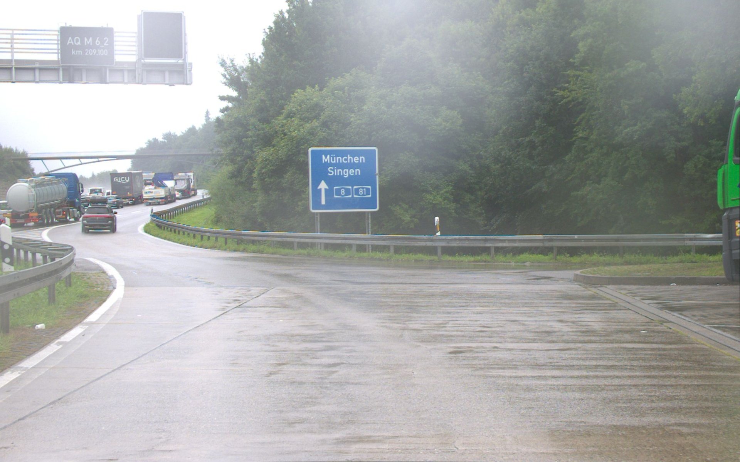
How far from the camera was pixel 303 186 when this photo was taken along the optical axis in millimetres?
53152

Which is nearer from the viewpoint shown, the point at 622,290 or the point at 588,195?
the point at 622,290

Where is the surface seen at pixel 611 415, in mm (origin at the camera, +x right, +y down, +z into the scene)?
(1753, 1355, 9488)

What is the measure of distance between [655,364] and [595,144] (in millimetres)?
45362

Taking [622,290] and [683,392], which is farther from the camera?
[622,290]

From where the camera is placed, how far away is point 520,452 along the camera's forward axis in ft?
26.5

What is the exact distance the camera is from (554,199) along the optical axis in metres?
58.3

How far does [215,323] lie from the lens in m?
16.8

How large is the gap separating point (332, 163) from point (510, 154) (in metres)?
19.9

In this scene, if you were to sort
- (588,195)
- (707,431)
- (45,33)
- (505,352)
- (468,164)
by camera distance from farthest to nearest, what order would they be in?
(588,195) → (468,164) → (45,33) → (505,352) → (707,431)

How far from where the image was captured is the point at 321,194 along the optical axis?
46511 mm

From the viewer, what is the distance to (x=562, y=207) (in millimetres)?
57987

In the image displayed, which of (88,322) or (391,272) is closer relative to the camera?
(88,322)

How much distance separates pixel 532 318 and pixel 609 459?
9752 mm

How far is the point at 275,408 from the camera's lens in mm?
9868

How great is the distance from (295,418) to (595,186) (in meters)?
43.1

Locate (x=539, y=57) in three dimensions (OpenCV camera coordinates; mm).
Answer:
(8523, -8332, 65598)

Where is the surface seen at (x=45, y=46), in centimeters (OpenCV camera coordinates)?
(-1061, -588, 4346)

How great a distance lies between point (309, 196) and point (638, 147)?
13.0 meters

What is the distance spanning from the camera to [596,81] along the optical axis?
5819 centimetres

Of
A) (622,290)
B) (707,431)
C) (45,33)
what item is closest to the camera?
(707,431)

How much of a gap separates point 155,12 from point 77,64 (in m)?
3.06

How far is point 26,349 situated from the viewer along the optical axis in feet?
44.1
